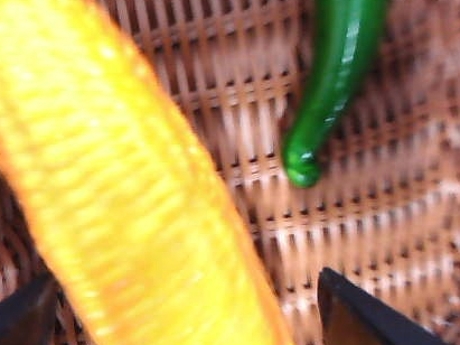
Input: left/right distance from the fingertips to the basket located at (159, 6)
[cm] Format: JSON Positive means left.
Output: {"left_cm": 0.9}
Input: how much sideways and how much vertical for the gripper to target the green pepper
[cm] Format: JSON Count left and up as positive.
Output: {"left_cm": -3.8, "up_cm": 5.4}
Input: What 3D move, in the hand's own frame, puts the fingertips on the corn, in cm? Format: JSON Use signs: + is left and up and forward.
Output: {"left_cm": 1.2, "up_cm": 1.9, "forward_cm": -0.8}
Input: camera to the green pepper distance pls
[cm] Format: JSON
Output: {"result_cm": 13.3}
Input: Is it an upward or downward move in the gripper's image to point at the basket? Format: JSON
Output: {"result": "up"}
